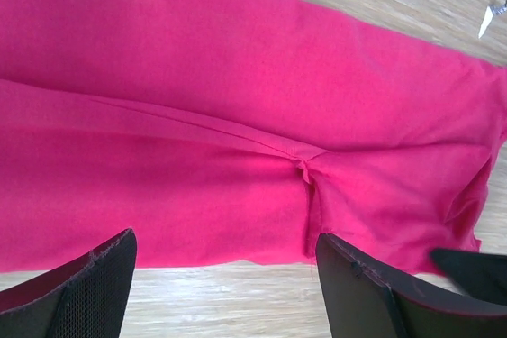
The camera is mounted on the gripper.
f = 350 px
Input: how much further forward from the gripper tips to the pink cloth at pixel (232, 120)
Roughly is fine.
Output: Only counting the approach direction, the pink cloth at pixel (232, 120) is forward of the fingertip plane by 10cm.
